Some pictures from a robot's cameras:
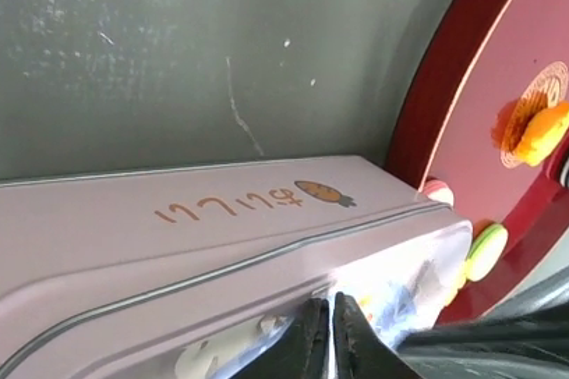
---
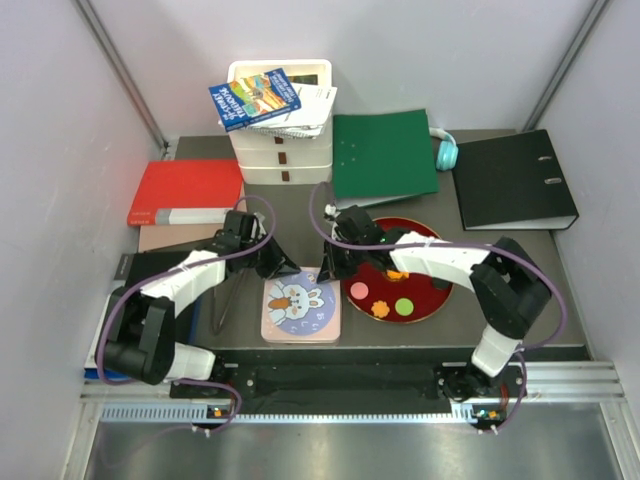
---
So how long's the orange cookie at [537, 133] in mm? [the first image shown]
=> 45
